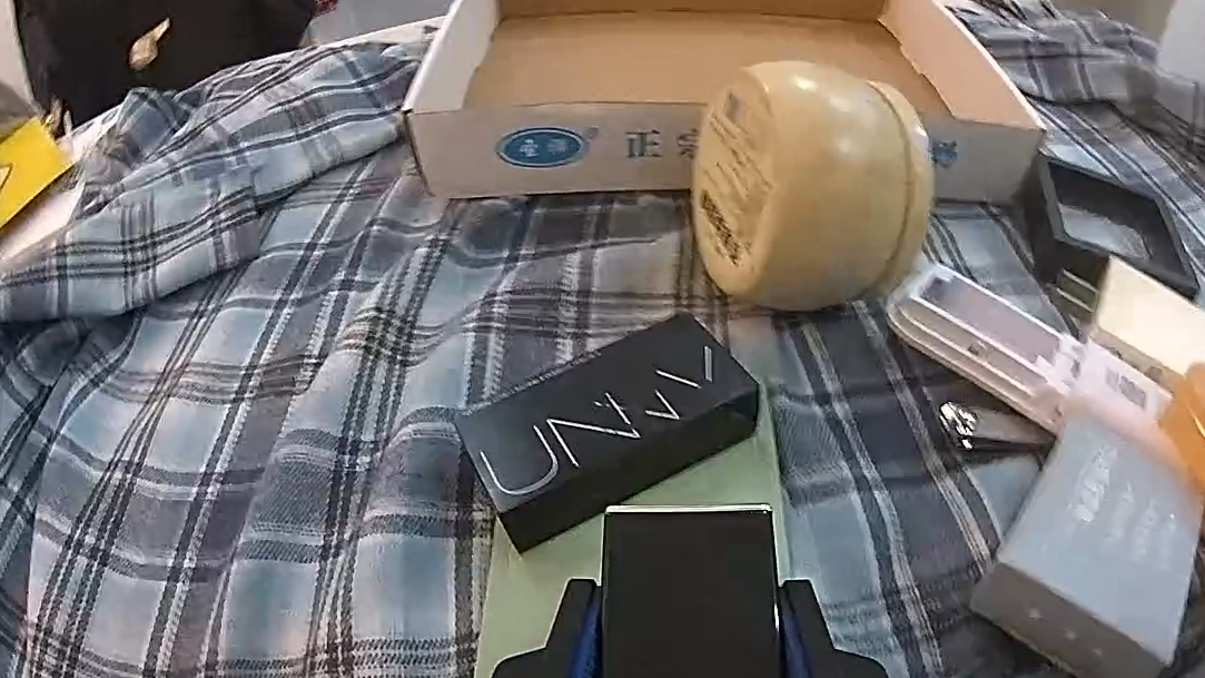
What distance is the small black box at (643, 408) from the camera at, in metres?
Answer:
0.159m
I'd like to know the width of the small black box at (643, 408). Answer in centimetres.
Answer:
3.5cm
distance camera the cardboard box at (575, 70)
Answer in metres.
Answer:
0.297m
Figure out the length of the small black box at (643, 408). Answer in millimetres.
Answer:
67mm
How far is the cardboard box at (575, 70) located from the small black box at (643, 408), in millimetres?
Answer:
221mm
